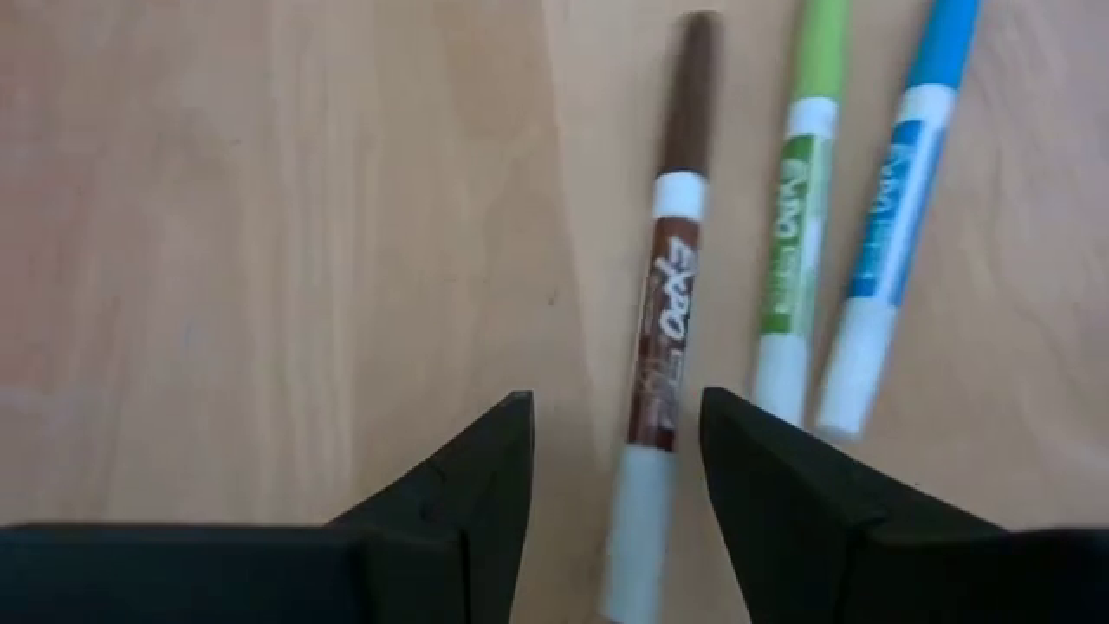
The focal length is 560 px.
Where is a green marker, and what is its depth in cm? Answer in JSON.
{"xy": [796, 260], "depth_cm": 12.3}
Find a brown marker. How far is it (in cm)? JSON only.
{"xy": [661, 363], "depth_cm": 11.5}
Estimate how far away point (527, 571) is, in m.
0.11
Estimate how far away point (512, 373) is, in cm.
11.8
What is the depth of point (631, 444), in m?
0.11
